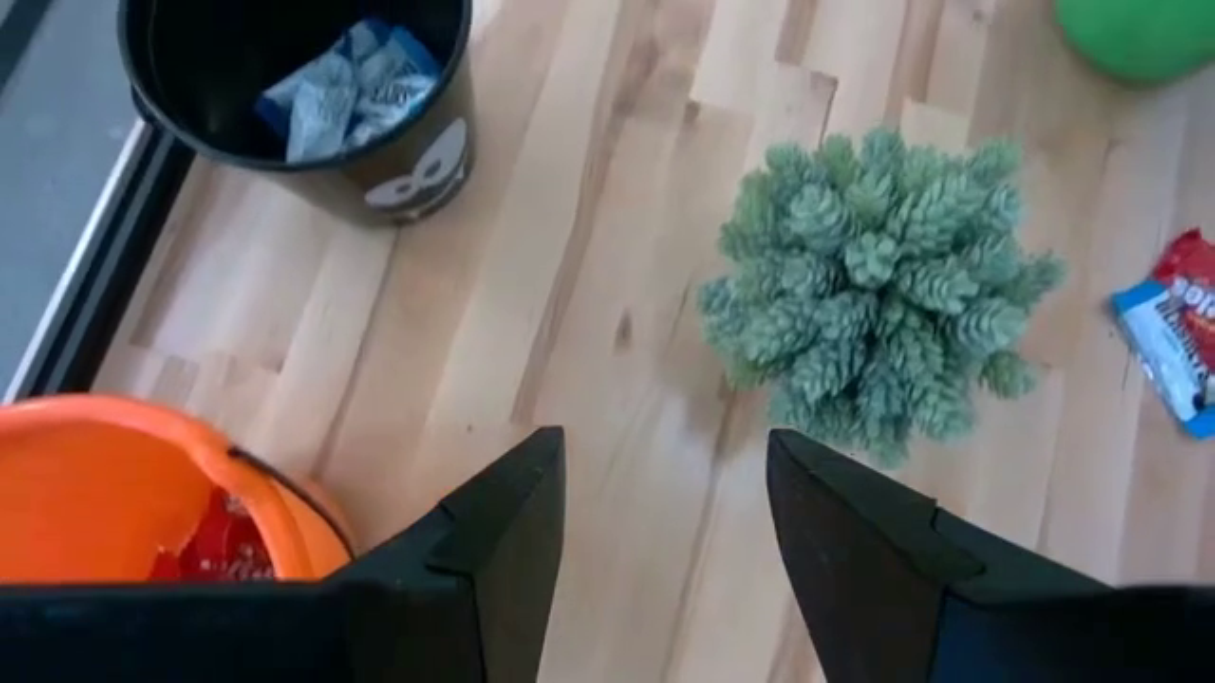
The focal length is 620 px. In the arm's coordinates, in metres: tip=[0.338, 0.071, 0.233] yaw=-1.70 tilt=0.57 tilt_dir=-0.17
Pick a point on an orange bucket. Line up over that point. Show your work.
Orange bucket: pixel (116, 465)
Going straight down, the gripper lands at: (621, 474)
Error right in the image ≈ -0.211 m
Error up in the image ≈ 0.001 m
Image right, in the arm's axes = (cos(yaw), sin(yaw)) = (cos(-1.70), sin(-1.70)) = (-0.129, -0.992)
Image up, in the arm's axes = (-sin(yaw), cos(yaw)) = (0.992, -0.129)
Move = error right × image right + error up × image up = -0.211 × (-0.129, -0.992) + 0.001 × (0.992, -0.129) = (0.028, 0.209) m
Target = tip + move = (0.338, 0.071) + (0.028, 0.209) = (0.366, 0.280) m
Length of the move = √(0.028² + 0.209²) = 0.211 m
Lined up to begin with (within 0.02 m)? 0.211 ≥ 0.02, so no
